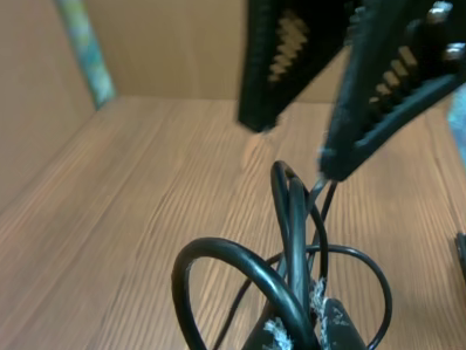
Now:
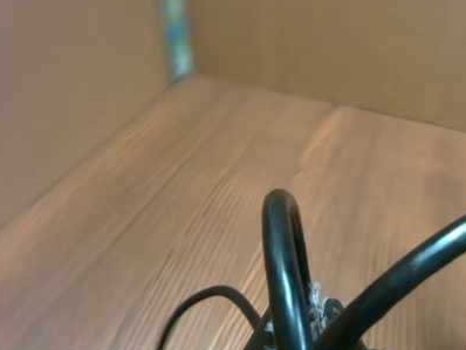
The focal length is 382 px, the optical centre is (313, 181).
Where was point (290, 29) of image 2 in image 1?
[208, 35]
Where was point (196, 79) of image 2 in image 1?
[121, 99]
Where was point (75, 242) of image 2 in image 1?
[16, 289]
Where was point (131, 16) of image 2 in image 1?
[36, 45]
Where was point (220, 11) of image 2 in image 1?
[132, 26]
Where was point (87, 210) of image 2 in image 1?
[24, 253]
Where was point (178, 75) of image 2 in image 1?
[102, 98]
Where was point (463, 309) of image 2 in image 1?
[419, 270]
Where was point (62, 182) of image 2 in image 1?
out of view
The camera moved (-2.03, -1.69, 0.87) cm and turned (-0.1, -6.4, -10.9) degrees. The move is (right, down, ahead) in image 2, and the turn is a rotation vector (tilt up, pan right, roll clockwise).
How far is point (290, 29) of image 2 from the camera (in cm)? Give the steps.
In image 1: (208, 35)
Lens distortion: small
Corrected for the turn = (208, 35) rotated by (0.1, 6.4, 10.9) degrees = (281, 24)
Parallax in x = 281 − 290 = -9 px, too small to triangulate
Estimated depth ≈ 81.4 cm
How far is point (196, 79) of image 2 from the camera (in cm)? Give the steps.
In image 1: (121, 99)
Lens distortion: small
Corrected for the turn = (121, 99) rotated by (0.1, 6.4, 10.9) degrees = (189, 73)
Parallax in x = 189 − 196 = -7 px, too small to triangulate
Estimated depth ≈ 93.6 cm
